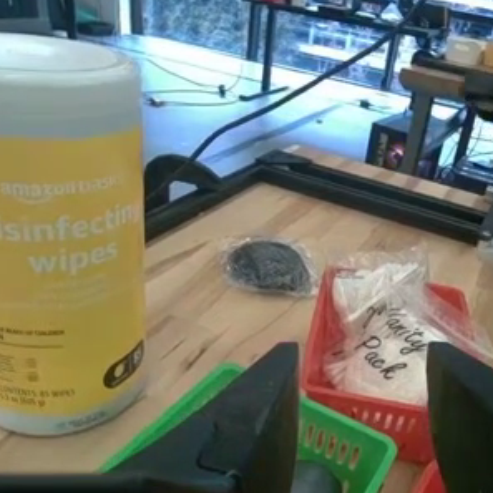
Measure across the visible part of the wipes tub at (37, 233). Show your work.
Actual span ≈ 22.4 cm
Edges: (12, 33), (87, 427)
Span in the image = √((87 - 12)² + (427 - 33)²) = 401 px
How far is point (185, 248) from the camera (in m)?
0.55
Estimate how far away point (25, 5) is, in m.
3.56
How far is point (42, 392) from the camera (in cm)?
30.3
